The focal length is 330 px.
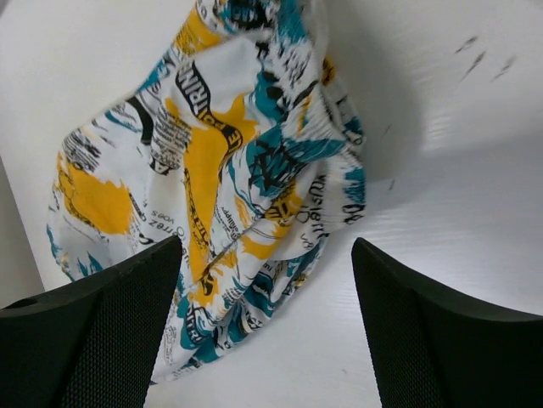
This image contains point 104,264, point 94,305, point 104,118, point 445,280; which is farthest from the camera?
point 104,264

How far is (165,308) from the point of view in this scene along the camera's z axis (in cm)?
12.8

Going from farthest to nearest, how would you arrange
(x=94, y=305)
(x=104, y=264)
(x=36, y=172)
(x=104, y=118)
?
(x=36, y=172)
(x=104, y=264)
(x=104, y=118)
(x=94, y=305)

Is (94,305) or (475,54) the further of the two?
(475,54)

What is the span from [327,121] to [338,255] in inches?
4.90

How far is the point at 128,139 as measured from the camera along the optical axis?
1.061ft

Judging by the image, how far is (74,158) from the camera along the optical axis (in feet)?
1.20

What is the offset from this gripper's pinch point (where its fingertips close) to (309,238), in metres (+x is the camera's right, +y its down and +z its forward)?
(0.024, 0.004, 0.057)

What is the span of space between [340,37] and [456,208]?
0.13 meters

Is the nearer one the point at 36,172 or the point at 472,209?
the point at 472,209

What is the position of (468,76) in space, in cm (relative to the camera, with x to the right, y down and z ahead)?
(10.2, -6.8, 17.8)

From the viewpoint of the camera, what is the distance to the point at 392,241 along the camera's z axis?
224 mm

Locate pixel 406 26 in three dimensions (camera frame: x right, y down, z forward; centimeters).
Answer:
(7.3, -10.0, 19.0)

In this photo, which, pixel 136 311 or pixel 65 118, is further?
pixel 65 118

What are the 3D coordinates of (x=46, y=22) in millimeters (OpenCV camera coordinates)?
(-318, -244, 450)

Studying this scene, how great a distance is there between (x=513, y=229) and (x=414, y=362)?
140 mm

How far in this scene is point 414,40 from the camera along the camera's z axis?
0.19 metres

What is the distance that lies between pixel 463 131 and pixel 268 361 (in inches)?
10.46

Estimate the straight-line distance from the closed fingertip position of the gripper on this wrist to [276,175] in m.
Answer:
0.04

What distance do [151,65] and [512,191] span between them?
0.33 metres

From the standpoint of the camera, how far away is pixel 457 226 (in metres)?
0.20

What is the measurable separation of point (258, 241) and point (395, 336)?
11.9 centimetres

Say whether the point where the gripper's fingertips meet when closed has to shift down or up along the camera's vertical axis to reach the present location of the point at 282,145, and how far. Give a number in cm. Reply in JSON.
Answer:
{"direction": "up", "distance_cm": 4.7}

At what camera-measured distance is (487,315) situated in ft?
0.21

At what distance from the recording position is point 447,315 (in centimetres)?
6.6

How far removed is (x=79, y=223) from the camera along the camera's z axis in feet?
1.36

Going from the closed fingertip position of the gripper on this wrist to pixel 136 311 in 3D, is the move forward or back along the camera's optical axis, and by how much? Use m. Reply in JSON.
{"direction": "back", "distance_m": 0.046}
